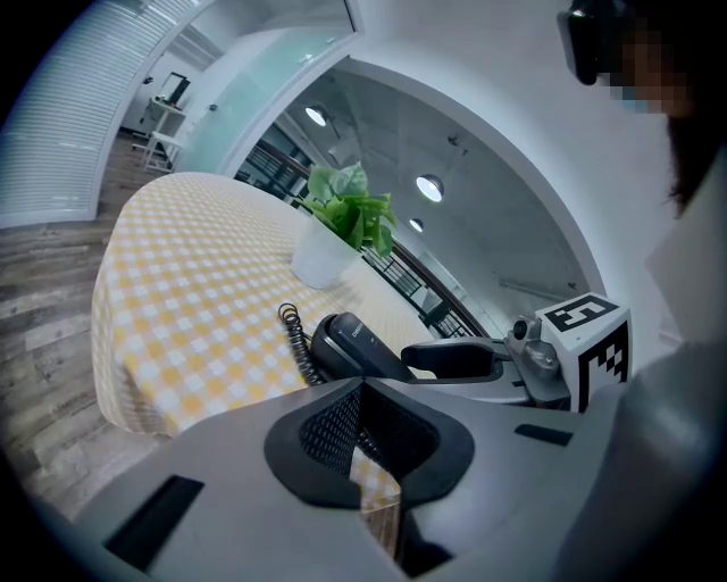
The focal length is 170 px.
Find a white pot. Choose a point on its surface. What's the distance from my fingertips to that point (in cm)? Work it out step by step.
Where the fingertips would meet: pixel (373, 370), depth ≈ 11.0 cm
White pot: pixel (322, 257), depth ≈ 25.2 cm
Ahead = object depth - fingertip depth = 25.2 - 11.0 = 14.2 cm
Right of the fingertips ≈ -6.7 cm
Down from the fingertips ≈ -10.5 cm
Total distance = √(ahead² + right² + down²) = √(14.2² + (-6.7)² + (-10.5)²) = 18.9 cm
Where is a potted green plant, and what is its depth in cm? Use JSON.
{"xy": [349, 218], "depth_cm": 22.6}
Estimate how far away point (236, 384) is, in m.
0.10
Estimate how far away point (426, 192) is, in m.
2.48
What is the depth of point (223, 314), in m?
0.13
